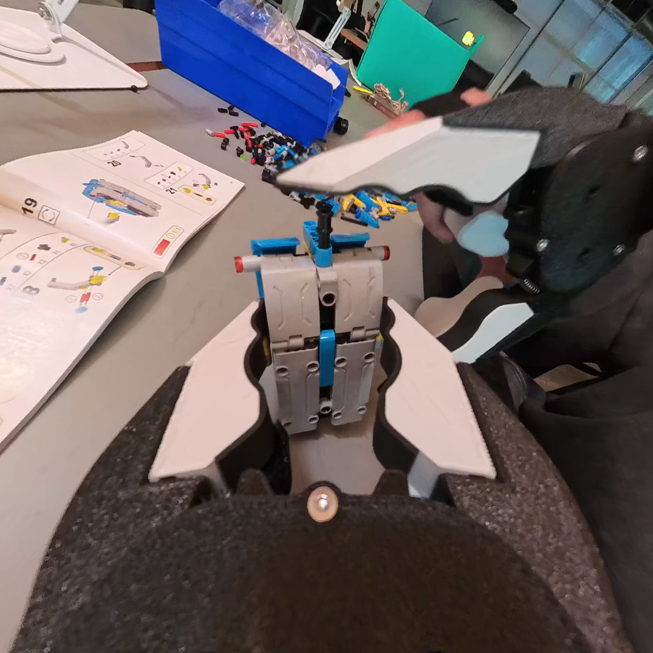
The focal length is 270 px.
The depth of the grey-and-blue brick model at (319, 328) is 138 mm.
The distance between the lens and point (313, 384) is 152 mm.
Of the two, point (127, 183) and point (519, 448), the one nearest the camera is point (519, 448).
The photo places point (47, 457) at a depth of 134 mm.
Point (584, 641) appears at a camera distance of 38 mm.
